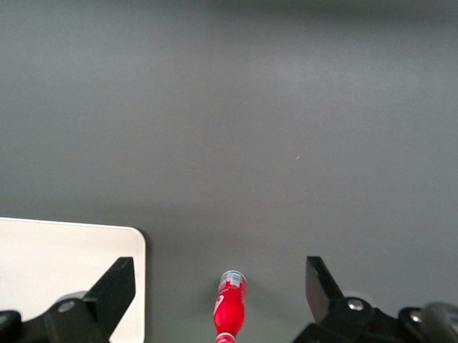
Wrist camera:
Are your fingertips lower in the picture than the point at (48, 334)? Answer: no
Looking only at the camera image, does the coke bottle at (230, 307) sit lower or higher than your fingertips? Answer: lower
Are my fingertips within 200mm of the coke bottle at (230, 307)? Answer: no
